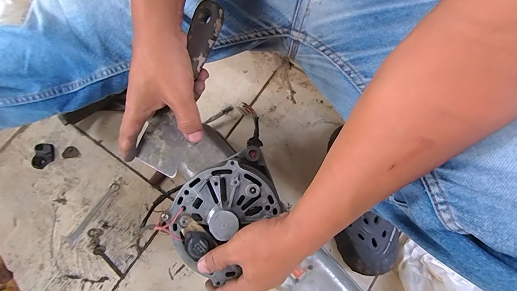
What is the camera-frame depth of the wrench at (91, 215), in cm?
56.1
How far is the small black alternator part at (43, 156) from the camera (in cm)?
59.2
